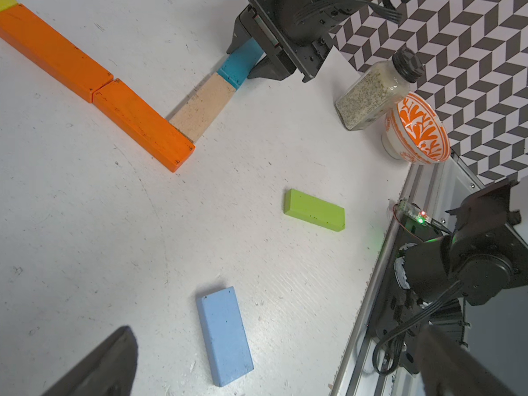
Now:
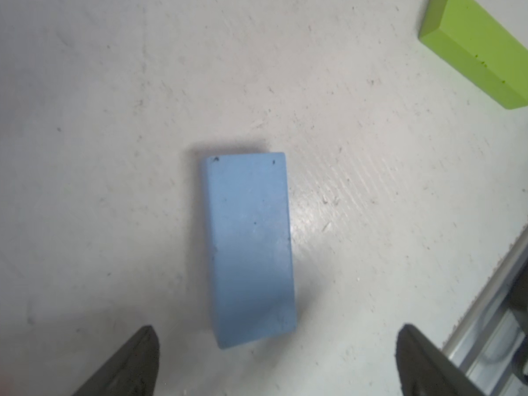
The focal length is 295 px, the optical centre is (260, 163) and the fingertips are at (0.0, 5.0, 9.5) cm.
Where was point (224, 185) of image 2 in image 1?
[210, 308]
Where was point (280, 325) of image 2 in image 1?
[246, 369]
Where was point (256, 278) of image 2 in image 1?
[231, 348]
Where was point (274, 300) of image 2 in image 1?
[241, 358]
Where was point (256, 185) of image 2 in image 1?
[224, 304]
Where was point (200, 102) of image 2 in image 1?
[191, 273]
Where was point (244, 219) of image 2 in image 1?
[221, 321]
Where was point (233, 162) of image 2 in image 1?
[212, 296]
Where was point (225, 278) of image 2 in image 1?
[217, 352]
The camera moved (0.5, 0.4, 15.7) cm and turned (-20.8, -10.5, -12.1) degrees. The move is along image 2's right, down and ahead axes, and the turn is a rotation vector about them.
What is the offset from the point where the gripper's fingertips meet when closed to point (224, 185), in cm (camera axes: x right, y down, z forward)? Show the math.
Same point in image 1: (210, 308)
Lens distortion: small, but non-square pixels can throw off triangulation
Depth by eye: about 9.5 cm
Right of the camera = (x - centre x) * depth / focal length = (224 - 260) * 9.5 / 295 = -1.2 cm
Down from the camera = (y - centre y) * depth / focal length = (185 - 163) * 9.5 / 295 = 0.7 cm
Offset = (right, down, depth) - fingertips = (-1.2, 0.7, 9.5) - (0.0, 5.0, 9.5) = (-1.2, -4.3, 0.0) cm
Is that point where the fingertips would close? no
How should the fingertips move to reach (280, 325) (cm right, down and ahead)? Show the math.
Same point in image 1: (246, 369)
Lens distortion: small, but non-square pixels can throw off triangulation
Depth by eye: about 10.2 cm
Right of the camera: about 0.6 cm
Down from the camera: about 5.2 cm
Offset = (right, down, depth) - fingertips = (0.6, 5.2, 10.2) - (0.0, 5.0, 9.5) = (0.6, 0.2, 0.7) cm
Is that point where the fingertips would close? maybe
